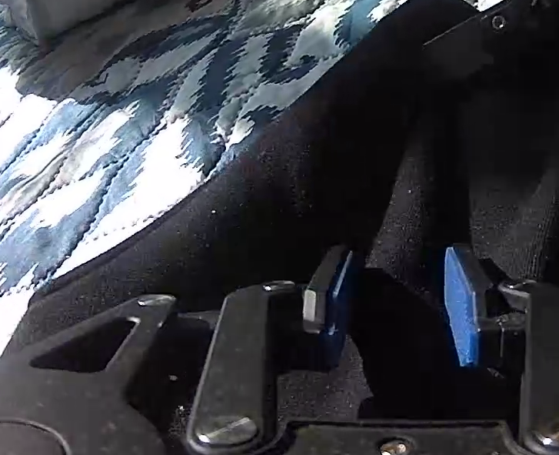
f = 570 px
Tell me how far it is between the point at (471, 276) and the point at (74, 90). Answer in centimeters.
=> 37.1 cm.
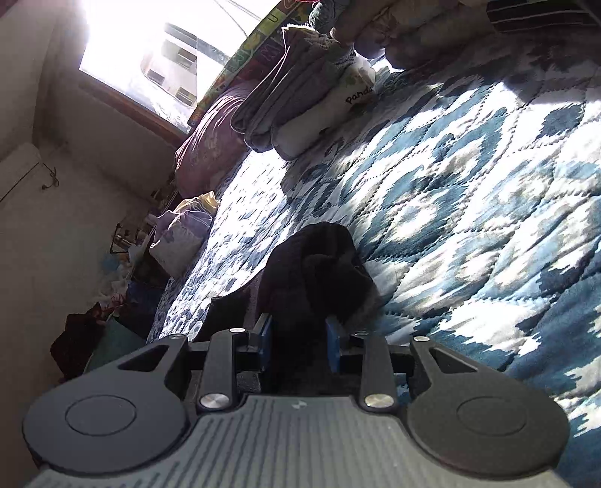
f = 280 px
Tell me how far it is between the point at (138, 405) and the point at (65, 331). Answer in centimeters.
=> 172.4 cm.
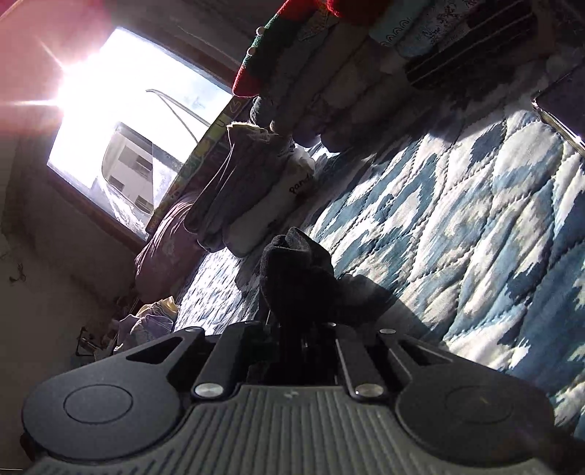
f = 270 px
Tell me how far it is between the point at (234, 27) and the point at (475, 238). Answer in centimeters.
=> 188.8 cm.
